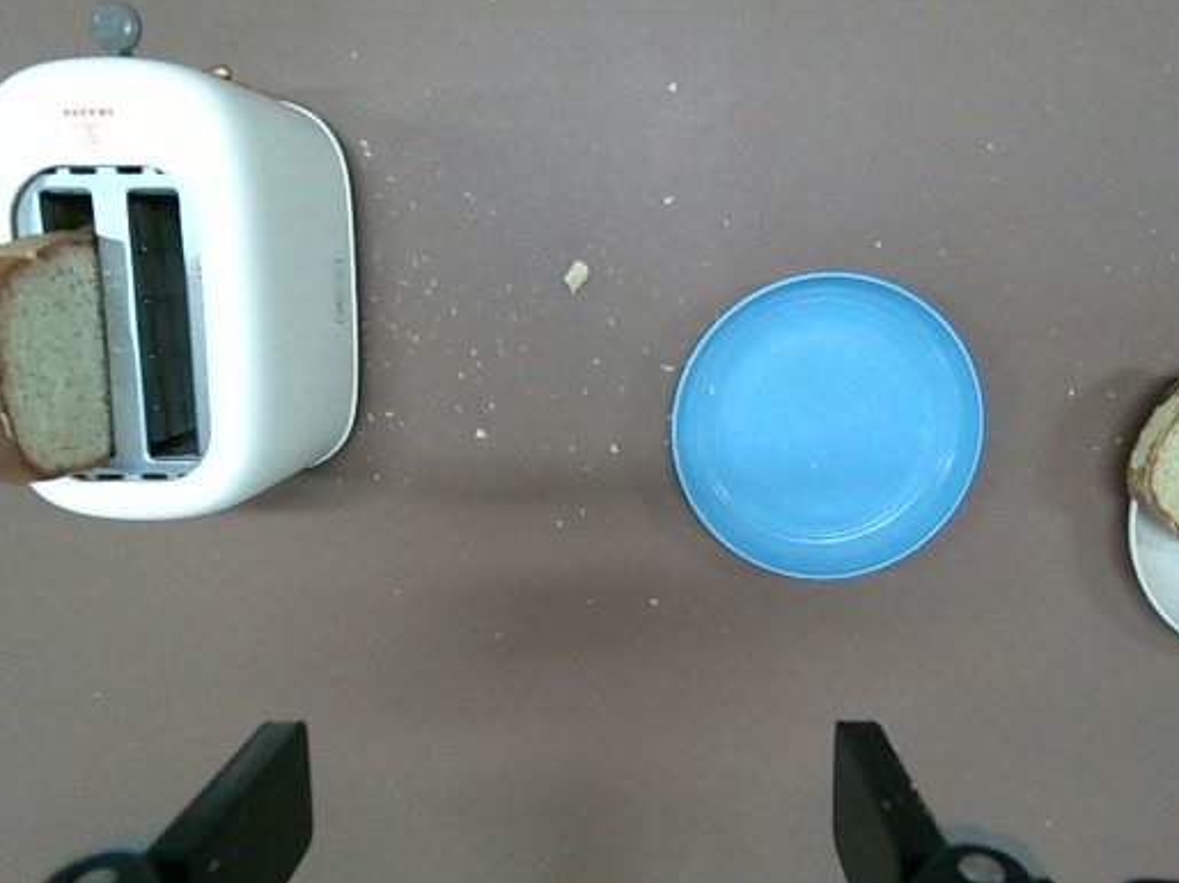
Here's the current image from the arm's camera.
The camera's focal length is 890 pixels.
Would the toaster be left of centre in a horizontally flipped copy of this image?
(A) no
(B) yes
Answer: A
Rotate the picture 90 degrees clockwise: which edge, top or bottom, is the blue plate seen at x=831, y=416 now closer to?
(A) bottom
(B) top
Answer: A
